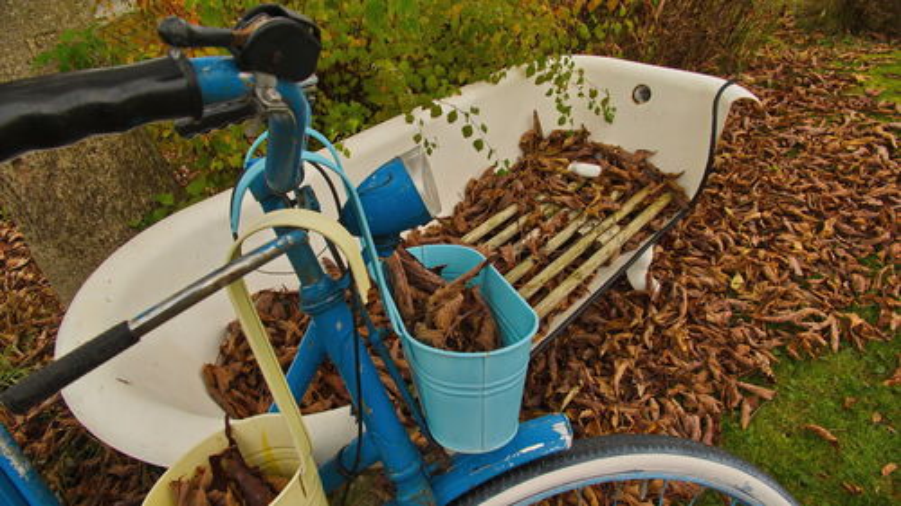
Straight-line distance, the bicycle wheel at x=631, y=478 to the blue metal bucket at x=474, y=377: 9.3 inches.
